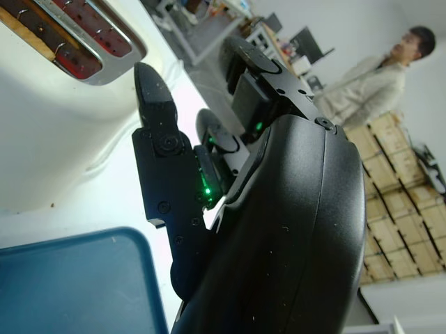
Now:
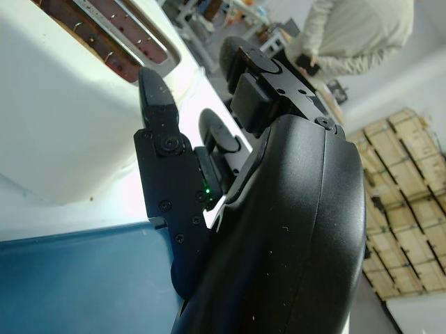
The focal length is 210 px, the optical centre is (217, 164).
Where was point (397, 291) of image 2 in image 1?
[370, 278]
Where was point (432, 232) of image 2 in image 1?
[402, 222]
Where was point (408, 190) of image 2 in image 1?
[381, 183]
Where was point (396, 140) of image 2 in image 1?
[370, 135]
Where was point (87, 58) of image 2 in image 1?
[24, 52]
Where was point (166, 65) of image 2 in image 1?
[130, 58]
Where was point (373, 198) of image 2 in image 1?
hidden
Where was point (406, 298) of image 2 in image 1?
[379, 285]
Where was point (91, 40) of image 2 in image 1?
[40, 29]
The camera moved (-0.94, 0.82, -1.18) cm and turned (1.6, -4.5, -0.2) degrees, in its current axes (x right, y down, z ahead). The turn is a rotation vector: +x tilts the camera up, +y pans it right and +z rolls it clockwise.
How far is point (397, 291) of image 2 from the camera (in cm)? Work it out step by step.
Match in image 1: (370, 278)
Lens distortion: too large to triangulate
Depth ~ 290.7 cm
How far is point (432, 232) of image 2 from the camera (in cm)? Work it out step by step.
Match in image 1: (402, 222)
Lens distortion: too large to triangulate
Depth ~ 265.9 cm
